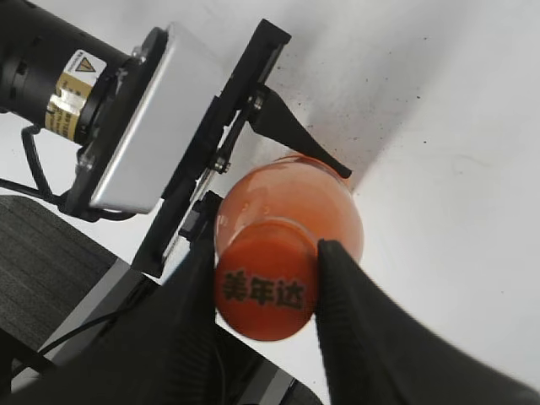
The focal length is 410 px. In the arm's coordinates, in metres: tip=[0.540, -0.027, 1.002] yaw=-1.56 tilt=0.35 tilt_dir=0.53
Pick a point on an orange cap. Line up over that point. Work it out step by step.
Orange cap: pixel (267, 289)
Where the gripper would land: (267, 273)
Gap right in the image ≈ 0.002 m
Gap up in the image ≈ 0.000 m
Image right, in the arm's axes = (cos(yaw), sin(yaw)) = (cos(-1.56), sin(-1.56)) = (0.011, -1.000)
Image up, in the arm's axes = (-sin(yaw), cos(yaw)) = (1.000, 0.011)
Move = gap right × image right + gap up × image up = 0.002 × (0.011, -1.000) + 0.000 × (1.000, 0.011) = (0.000, -0.002) m
Goal = tip + move = (0.540, -0.027) + (0.000, -0.002) = (0.540, -0.029) m
Length of the move = √(0.000² + (-0.002)²) = 0.002 m
Lined up to begin with (within 0.02 m)? 0.002 < 0.02, so yes
